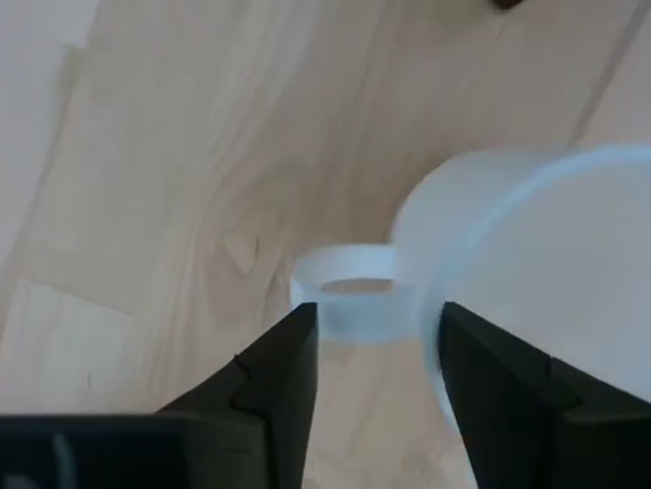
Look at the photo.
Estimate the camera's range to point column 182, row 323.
7.5 inches
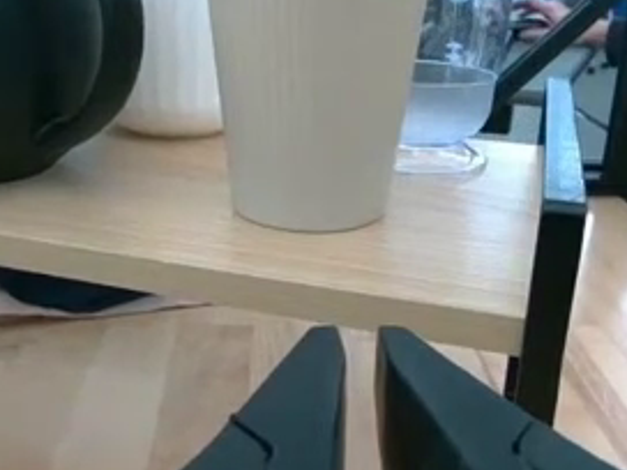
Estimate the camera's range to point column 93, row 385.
16.8 inches
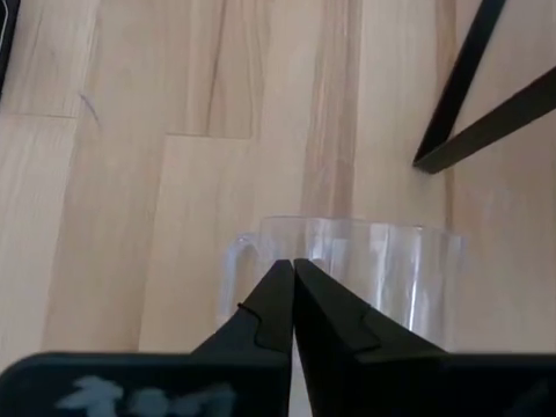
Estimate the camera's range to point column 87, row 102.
7.3 inches
